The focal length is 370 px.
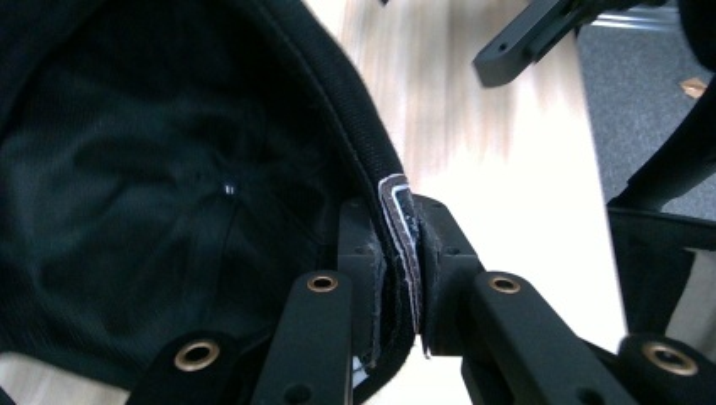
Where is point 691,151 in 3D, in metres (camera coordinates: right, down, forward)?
(0.319, -0.050, 0.348)

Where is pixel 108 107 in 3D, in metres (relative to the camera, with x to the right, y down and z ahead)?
(-0.130, -0.050, 0.190)

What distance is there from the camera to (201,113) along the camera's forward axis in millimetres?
196

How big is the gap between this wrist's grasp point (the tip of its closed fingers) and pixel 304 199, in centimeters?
7.6

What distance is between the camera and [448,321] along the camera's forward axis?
8.1cm

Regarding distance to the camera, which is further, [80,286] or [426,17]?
[426,17]

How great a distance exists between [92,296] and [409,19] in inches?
9.62

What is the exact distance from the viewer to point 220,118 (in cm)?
19.6

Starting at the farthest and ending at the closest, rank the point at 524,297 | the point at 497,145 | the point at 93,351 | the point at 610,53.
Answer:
the point at 610,53, the point at 497,145, the point at 93,351, the point at 524,297

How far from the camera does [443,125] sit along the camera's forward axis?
0.704 ft

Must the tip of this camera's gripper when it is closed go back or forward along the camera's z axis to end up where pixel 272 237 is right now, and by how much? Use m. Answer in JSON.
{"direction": "forward", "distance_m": 0.070}

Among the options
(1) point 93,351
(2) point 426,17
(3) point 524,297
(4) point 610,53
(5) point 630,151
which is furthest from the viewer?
(4) point 610,53

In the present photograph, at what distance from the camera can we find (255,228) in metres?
0.187

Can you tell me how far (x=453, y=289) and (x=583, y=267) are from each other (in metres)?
0.142

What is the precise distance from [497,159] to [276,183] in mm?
123

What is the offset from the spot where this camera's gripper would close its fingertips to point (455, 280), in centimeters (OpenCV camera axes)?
(1.1, 0.9, -3.6)

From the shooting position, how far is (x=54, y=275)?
175mm

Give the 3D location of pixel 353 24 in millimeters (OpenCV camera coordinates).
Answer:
(-3, -119, 243)

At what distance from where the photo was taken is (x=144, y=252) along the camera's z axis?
0.184 m

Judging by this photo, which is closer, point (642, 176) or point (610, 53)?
point (642, 176)

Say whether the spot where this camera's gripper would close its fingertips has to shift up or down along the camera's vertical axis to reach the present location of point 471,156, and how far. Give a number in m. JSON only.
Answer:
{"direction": "up", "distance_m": 0.034}

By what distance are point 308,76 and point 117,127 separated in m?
0.157

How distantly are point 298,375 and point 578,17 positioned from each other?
0.166 m

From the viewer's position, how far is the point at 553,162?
20.6cm

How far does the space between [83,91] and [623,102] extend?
4.105ft

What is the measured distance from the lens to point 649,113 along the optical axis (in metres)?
1.016

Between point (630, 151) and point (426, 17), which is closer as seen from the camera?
point (426, 17)
